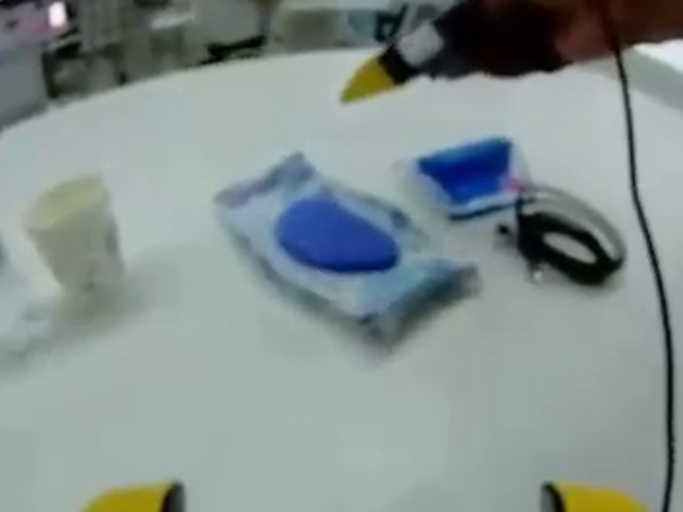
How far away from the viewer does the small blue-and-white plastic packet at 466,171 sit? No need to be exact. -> 40 cm
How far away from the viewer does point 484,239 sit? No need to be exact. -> 35 cm
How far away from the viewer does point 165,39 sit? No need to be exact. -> 236 cm
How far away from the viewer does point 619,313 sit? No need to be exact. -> 28 cm
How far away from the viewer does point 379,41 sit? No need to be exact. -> 250 cm
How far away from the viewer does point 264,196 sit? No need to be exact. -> 37 cm
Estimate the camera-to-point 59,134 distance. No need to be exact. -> 61 cm
